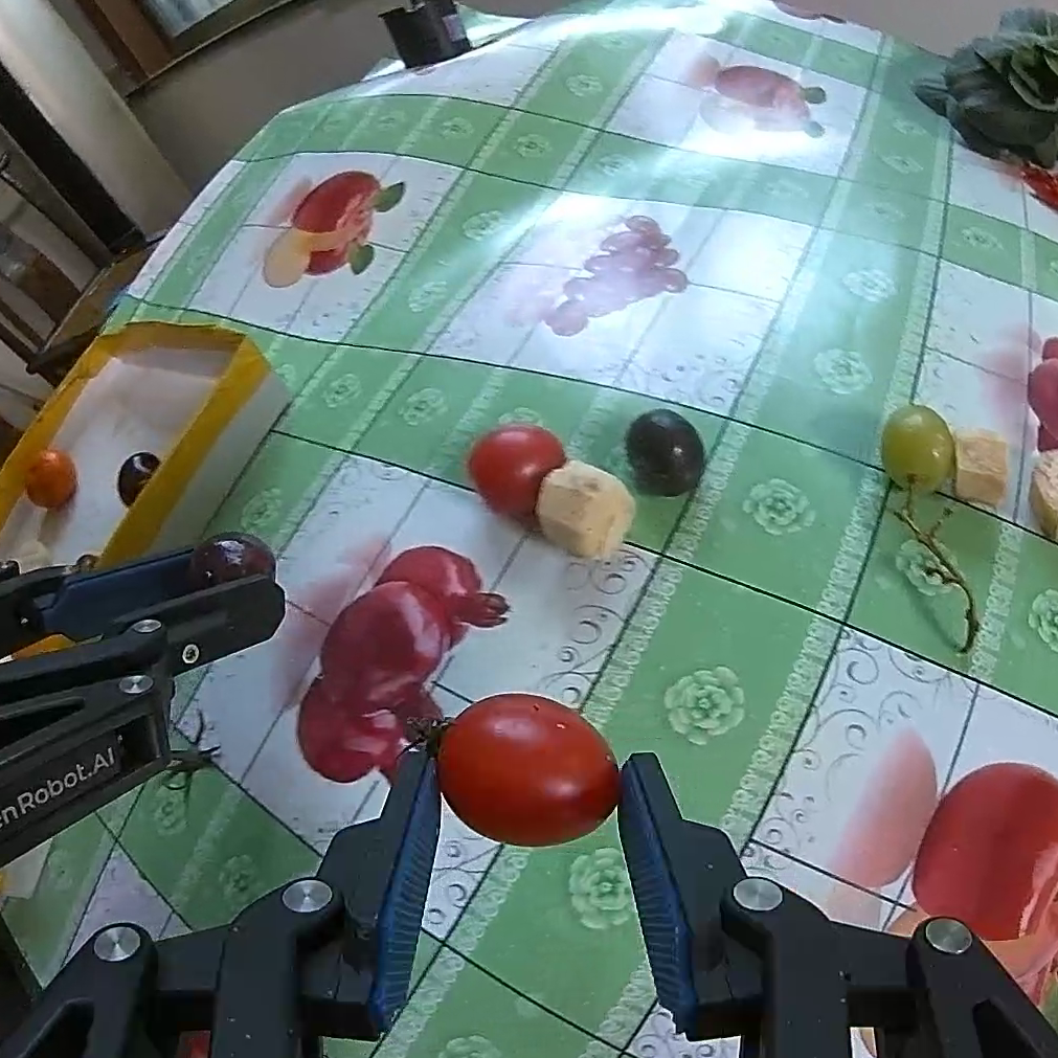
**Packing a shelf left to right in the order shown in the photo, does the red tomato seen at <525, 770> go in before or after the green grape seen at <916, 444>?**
before

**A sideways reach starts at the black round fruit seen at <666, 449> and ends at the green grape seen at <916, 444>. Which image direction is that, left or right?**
right

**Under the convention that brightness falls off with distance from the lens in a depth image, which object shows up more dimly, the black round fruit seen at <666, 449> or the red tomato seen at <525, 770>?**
the black round fruit

